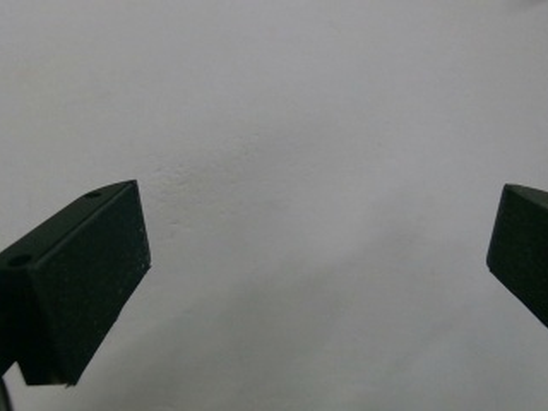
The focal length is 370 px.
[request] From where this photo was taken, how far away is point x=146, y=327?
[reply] Somewhere near 13 cm.
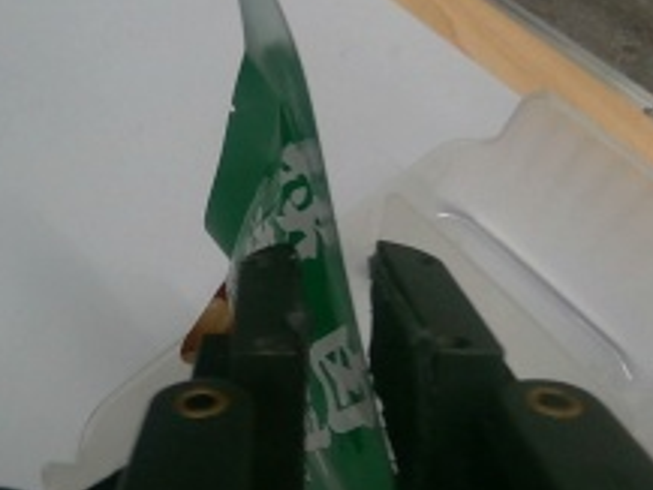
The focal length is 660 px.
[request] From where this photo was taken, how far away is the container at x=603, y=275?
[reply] Somewhere near 30 cm.
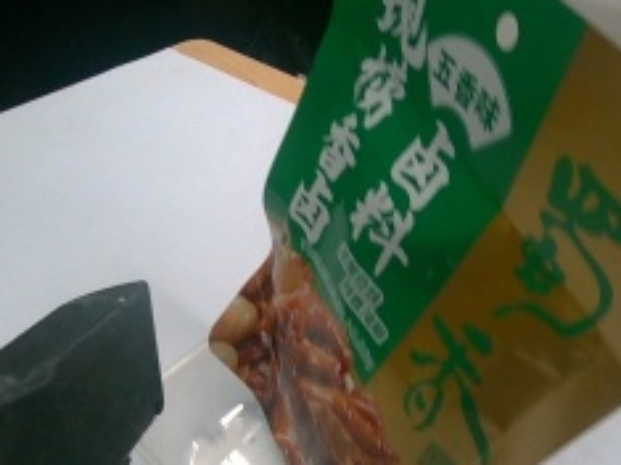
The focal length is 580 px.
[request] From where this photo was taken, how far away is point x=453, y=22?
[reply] Somewhere near 15 cm.
